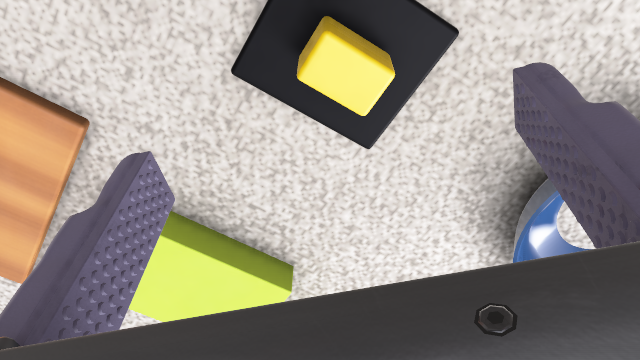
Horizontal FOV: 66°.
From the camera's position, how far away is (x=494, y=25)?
27.3cm

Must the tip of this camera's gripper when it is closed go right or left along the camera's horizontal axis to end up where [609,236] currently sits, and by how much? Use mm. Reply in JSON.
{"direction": "right", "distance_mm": 53}

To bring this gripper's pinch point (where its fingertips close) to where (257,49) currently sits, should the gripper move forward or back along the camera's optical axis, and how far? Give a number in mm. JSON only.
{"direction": "forward", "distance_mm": 126}

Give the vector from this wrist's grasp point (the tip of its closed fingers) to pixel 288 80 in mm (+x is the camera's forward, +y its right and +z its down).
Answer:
(136, -21, -46)

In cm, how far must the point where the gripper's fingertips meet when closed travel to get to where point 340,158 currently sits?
17.0

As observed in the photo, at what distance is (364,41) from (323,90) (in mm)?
36

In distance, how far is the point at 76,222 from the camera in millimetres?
127

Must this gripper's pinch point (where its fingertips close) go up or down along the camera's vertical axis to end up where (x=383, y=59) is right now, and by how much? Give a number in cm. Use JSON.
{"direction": "up", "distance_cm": 5.1}

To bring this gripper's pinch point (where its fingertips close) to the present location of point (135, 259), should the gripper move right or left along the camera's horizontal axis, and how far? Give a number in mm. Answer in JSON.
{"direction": "left", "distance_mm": 53}

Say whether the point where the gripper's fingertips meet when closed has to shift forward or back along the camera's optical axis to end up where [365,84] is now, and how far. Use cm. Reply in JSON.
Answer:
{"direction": "forward", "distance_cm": 10.2}

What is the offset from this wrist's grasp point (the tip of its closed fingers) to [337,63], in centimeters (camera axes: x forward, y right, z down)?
(9.6, 0.6, -4.6)

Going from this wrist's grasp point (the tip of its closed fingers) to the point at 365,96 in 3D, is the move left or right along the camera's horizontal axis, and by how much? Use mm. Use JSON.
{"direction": "right", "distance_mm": 21}

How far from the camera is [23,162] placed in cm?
31.4

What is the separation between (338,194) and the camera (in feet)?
1.108

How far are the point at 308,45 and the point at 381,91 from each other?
47 mm

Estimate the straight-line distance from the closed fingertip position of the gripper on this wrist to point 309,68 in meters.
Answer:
0.107

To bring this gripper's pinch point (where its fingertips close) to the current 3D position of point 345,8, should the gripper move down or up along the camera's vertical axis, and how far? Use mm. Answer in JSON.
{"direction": "up", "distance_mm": 80}

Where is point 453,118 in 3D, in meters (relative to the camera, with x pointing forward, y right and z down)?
(0.305, 0.083, -0.038)

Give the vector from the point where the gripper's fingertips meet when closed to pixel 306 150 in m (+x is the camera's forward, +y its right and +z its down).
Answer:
(0.167, -0.012, -0.006)

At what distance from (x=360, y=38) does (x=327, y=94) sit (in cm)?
3.7
